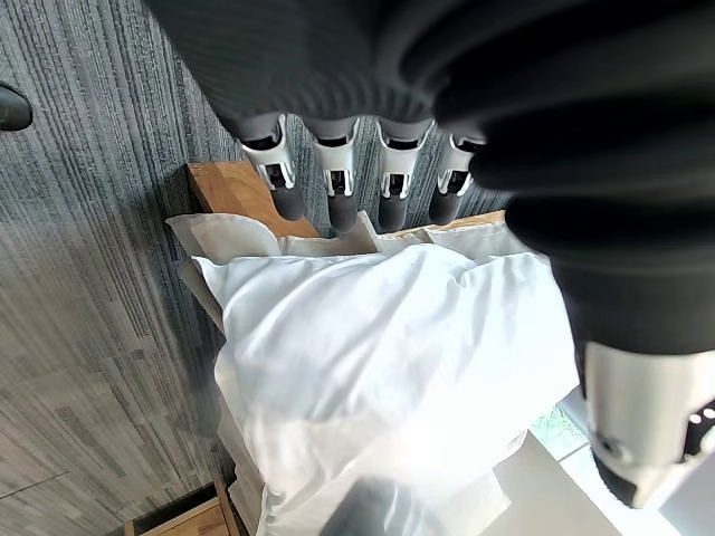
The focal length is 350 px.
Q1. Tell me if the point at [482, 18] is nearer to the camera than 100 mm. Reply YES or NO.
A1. YES

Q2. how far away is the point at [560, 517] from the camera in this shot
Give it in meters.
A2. 1.37 m

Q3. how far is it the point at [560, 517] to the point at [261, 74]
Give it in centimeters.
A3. 178 cm

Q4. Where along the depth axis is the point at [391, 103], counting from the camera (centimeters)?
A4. 8 cm

